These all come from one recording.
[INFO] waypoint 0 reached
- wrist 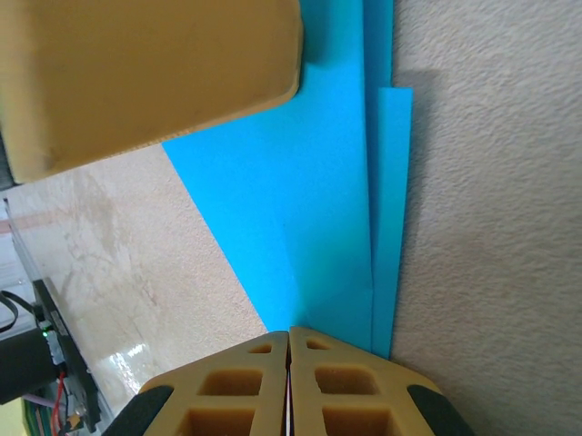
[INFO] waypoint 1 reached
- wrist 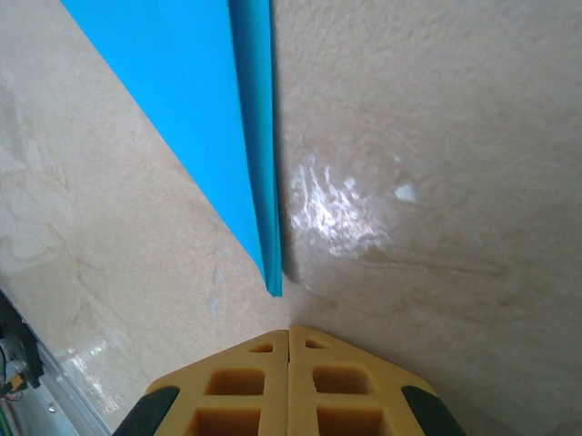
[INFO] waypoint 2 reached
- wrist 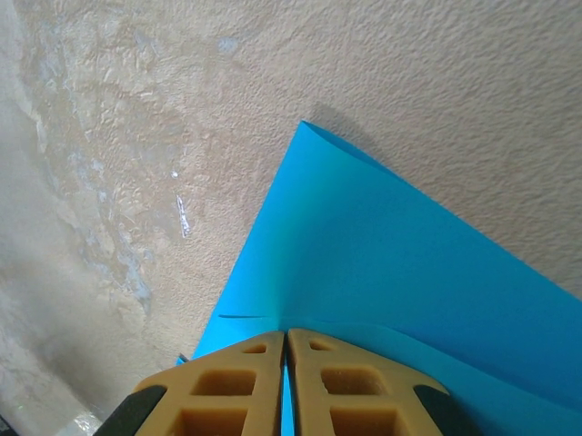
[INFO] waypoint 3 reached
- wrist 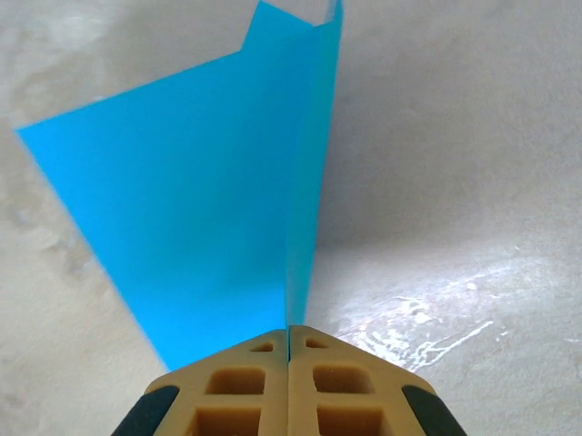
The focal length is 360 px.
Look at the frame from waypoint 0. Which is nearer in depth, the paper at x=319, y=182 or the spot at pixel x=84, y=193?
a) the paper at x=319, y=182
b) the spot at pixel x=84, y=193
a) the paper at x=319, y=182
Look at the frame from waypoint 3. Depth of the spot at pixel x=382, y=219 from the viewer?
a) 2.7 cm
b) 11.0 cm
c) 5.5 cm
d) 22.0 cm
b) 11.0 cm
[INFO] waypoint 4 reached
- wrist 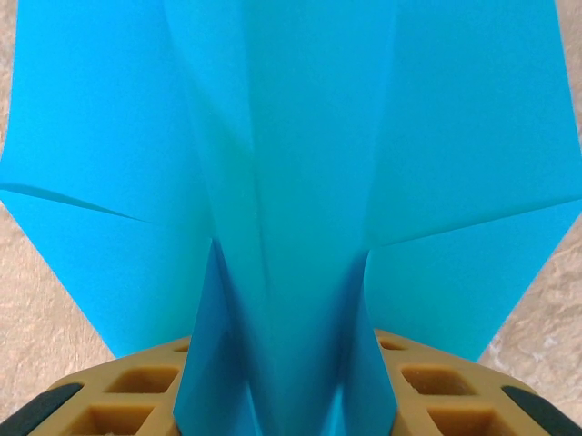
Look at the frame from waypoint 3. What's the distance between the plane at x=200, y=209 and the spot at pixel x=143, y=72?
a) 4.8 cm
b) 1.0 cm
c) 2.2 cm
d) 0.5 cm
a) 4.8 cm
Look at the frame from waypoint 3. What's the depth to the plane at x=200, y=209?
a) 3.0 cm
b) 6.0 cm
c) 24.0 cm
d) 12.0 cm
d) 12.0 cm
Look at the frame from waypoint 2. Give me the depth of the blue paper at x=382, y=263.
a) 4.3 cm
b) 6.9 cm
b) 6.9 cm
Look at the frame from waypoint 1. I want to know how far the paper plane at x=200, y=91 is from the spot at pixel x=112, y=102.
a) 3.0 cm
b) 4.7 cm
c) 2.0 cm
b) 4.7 cm
